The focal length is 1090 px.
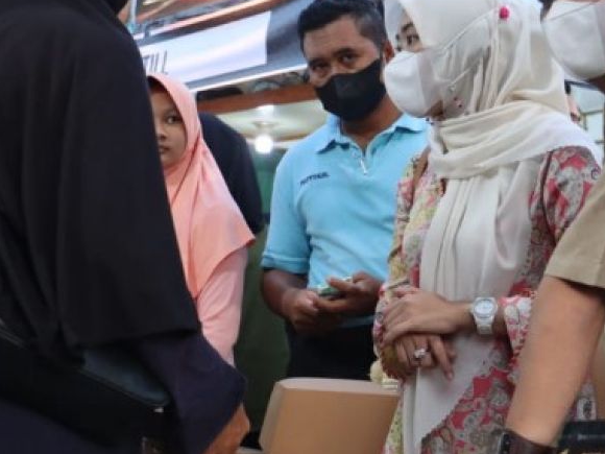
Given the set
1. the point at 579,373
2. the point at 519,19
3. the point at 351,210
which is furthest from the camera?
the point at 351,210

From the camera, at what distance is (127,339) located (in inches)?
53.6

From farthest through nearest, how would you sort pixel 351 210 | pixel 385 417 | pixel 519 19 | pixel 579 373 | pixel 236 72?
pixel 236 72 → pixel 351 210 → pixel 519 19 → pixel 385 417 → pixel 579 373

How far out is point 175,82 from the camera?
92.4 inches

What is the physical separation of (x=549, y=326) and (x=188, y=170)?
1.10 m

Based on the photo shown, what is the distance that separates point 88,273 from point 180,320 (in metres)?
0.13

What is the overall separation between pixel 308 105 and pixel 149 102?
4611 millimetres

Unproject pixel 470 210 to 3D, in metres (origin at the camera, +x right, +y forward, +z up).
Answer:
(0.30, 1.93, 0.03)

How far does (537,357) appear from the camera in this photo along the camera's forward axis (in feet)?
4.35

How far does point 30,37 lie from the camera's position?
1426mm

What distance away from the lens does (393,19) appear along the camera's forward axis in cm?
216

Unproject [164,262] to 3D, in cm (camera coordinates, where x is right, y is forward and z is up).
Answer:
(-18, 138, -5)

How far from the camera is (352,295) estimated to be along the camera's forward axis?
238 cm

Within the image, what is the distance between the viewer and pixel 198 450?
56.7 inches

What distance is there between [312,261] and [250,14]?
7.30 feet

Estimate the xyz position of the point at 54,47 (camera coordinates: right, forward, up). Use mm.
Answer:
(-322, 1419, 233)

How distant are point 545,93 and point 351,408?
28.7 inches

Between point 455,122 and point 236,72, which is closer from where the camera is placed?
point 455,122

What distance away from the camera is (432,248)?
1.96 metres

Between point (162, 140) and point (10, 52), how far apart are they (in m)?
0.84

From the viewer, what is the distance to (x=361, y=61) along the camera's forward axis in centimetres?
273

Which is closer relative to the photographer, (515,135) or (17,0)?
(17,0)
